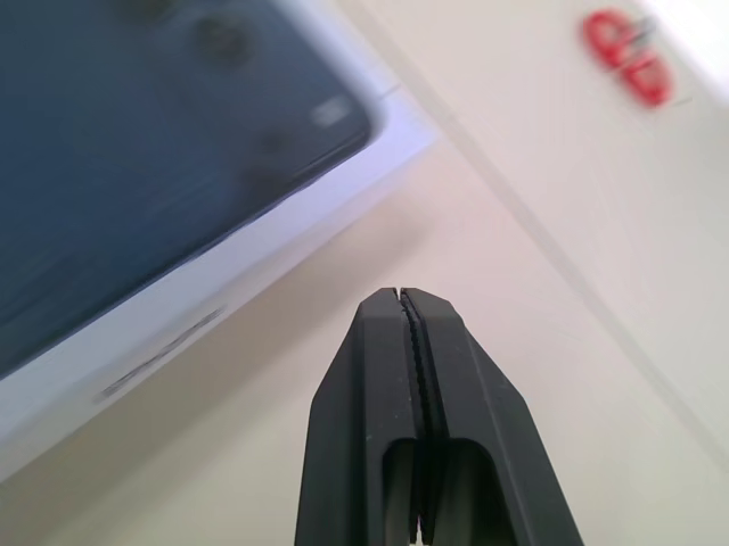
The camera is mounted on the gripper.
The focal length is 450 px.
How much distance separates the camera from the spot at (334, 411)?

Roughly 6.5 cm.

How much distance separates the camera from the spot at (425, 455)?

Roughly 6.1 cm.

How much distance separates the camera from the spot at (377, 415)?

Roughly 6.0 cm.

